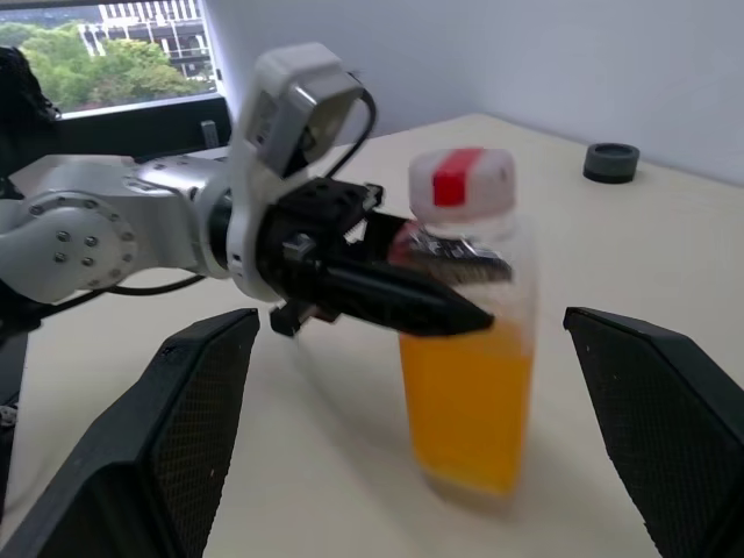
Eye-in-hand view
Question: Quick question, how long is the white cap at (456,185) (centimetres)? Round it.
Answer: Around 4 cm

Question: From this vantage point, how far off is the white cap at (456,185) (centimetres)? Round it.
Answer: Around 15 cm

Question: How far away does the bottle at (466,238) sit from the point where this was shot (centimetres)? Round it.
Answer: Around 16 cm

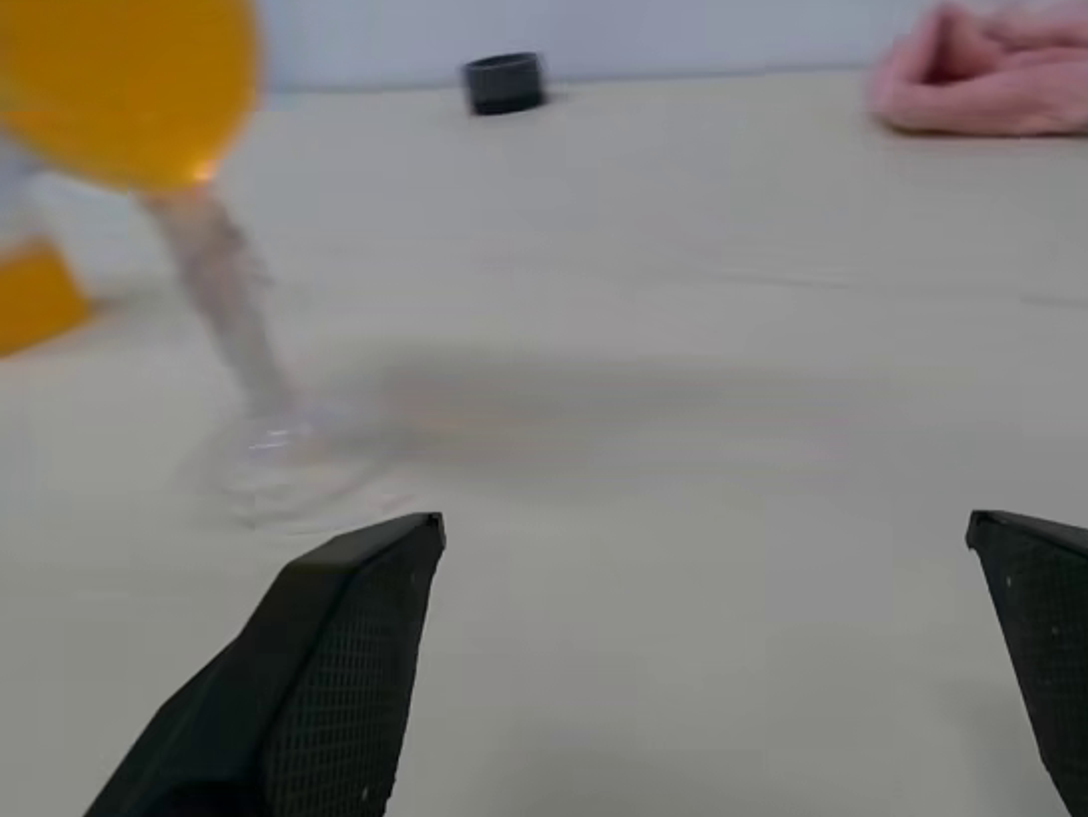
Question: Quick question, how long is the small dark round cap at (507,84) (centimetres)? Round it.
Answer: Around 6 cm

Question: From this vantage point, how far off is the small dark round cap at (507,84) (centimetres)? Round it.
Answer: Around 60 cm

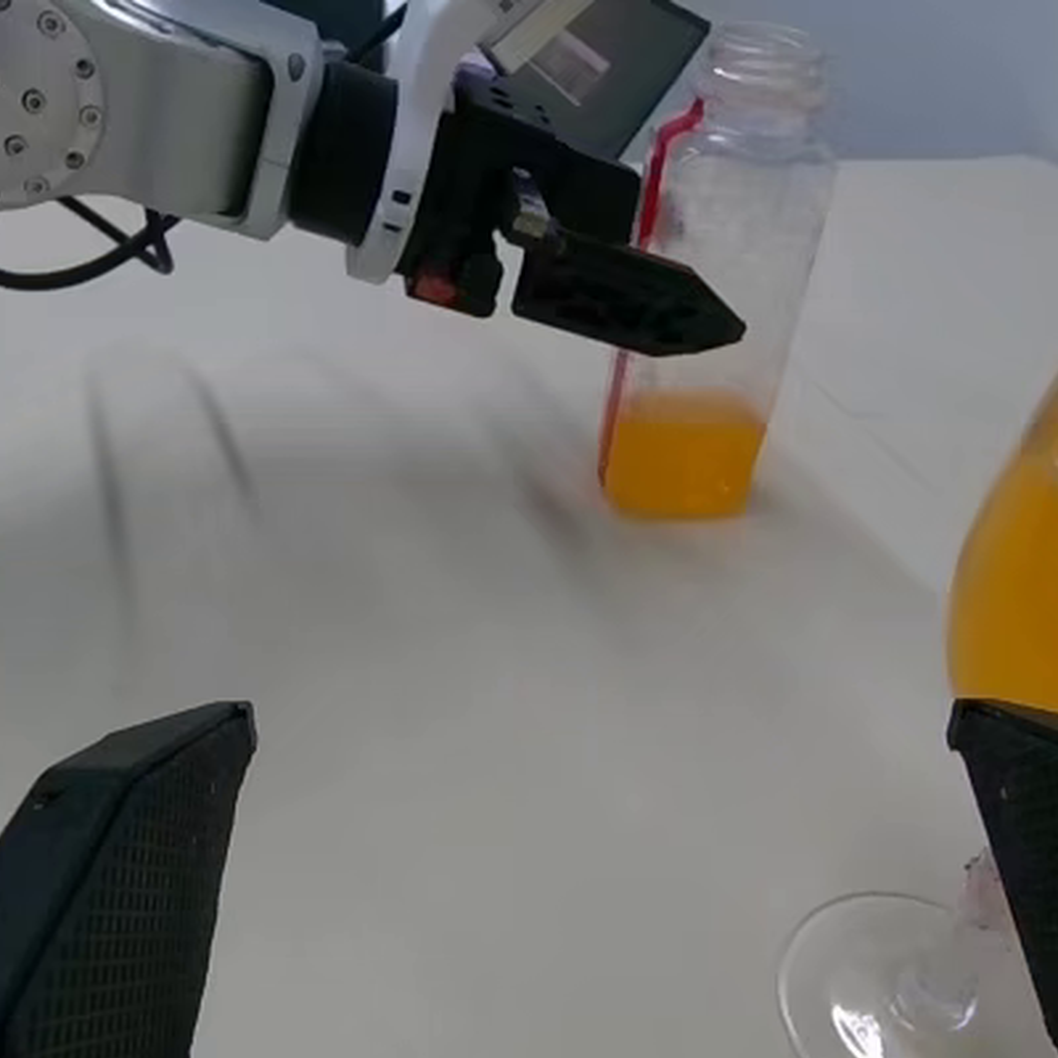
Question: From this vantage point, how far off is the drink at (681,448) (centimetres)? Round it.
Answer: Around 36 cm

